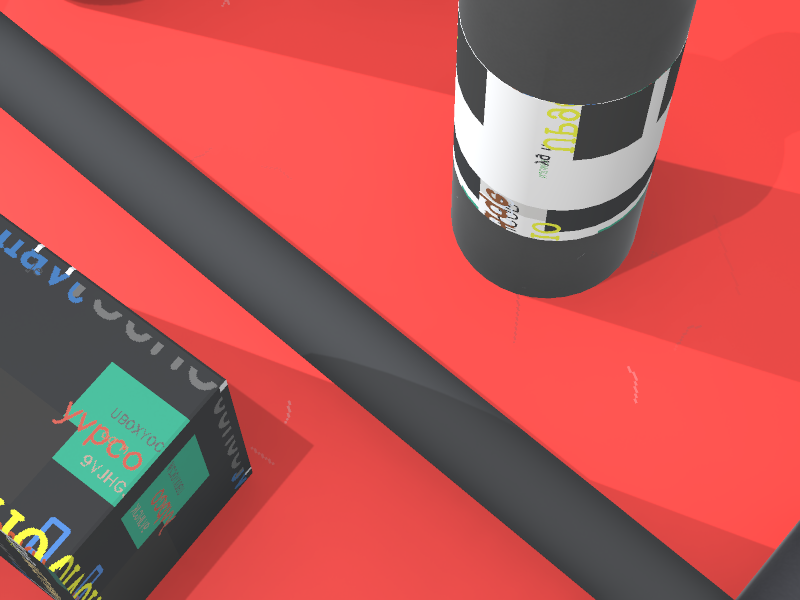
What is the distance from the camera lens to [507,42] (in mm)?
396

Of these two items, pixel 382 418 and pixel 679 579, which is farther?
pixel 382 418

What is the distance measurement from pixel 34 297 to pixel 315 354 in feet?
0.30

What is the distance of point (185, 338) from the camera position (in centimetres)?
50.9

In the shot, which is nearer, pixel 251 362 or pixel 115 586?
pixel 115 586

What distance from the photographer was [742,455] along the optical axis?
0.49 meters

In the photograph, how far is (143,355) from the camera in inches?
16.70

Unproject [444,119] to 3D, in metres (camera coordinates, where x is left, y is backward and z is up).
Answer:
(-0.015, -0.541, 0.060)

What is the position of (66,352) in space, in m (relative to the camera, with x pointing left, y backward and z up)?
(0.087, -0.425, -0.014)

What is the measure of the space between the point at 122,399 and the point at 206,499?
0.06 metres

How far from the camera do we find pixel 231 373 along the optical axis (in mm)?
504

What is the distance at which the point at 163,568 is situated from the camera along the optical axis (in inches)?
18.52

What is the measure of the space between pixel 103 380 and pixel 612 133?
147mm

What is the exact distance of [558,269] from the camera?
495 millimetres

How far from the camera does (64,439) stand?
41.5 cm

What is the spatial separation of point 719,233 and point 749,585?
120 millimetres

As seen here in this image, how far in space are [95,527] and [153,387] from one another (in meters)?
0.04

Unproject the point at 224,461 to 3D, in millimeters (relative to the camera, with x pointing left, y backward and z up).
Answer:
(50, -460, -46)

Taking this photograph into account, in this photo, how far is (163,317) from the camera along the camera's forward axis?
51.2cm

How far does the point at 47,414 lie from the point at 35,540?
0.03 metres
